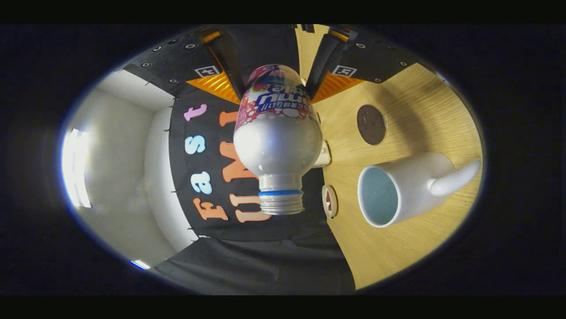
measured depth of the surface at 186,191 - 84.3cm
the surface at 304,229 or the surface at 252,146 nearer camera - The surface at 252,146
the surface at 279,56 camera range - 86.1cm
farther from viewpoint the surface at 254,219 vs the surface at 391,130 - The surface at 254,219
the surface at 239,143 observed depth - 9.7cm
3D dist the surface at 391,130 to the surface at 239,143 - 22.3cm
